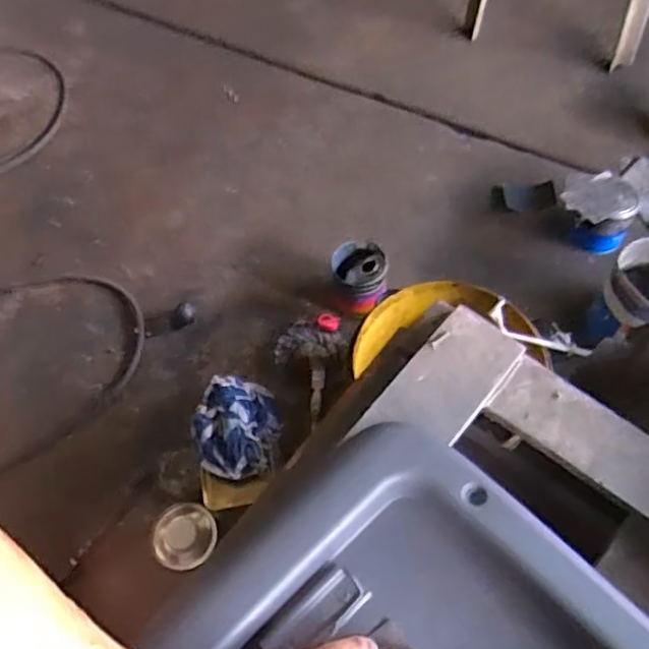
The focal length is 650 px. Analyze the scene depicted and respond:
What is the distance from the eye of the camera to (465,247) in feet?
4.530

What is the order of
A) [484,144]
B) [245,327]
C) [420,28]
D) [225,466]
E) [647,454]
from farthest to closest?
1. [420,28]
2. [484,144]
3. [245,327]
4. [225,466]
5. [647,454]

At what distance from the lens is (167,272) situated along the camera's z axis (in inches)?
51.64

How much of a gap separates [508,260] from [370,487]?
40.50 inches

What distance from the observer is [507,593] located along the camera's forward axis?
0.410 m

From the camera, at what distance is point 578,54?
1537mm

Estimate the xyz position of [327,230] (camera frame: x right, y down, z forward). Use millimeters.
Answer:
(5, -190, 1303)

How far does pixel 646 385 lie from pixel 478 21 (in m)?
1.296

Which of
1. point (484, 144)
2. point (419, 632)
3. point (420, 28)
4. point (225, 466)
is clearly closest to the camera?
point (419, 632)

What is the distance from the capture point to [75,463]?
1270mm

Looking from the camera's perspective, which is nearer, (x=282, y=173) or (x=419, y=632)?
(x=419, y=632)

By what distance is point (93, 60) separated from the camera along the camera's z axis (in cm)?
163.9

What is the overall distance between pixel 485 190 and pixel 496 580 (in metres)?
1.092

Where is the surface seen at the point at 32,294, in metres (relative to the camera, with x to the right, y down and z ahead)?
(-0.601, -0.062, 1.330)

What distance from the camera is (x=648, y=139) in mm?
1437

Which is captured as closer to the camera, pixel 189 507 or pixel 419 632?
pixel 419 632

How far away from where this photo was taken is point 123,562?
1.093m

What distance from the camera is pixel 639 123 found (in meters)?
1.470

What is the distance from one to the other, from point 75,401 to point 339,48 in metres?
1.140

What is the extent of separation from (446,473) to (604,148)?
1187 millimetres

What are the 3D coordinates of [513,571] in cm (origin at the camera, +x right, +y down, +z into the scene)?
(12.0, 15.7, 41.2)

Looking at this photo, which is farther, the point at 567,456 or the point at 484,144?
the point at 484,144

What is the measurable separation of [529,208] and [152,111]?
889 mm
